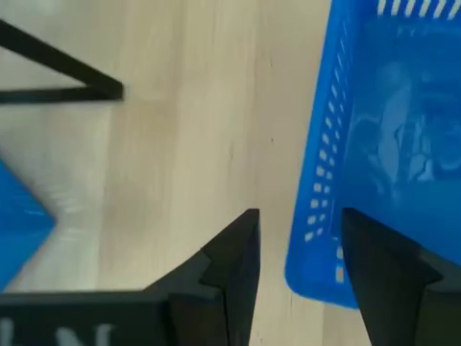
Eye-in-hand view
From the fingertips, the distance to the blue basket seen at (445,152) comes to 100 millimetres.
The forward offset of the black frame rail seen at (104,89) from the gripper's fingertips along the gripper's pointing direction is 93 millimetres.
The lateral shift required before the jaws line up with the black frame rail seen at (104,89) is 112 millimetres left.
Aligning the fingers with the black frame rail seen at (104,89), as seen in the wrist camera, takes a vertical move of 37 millimetres up.
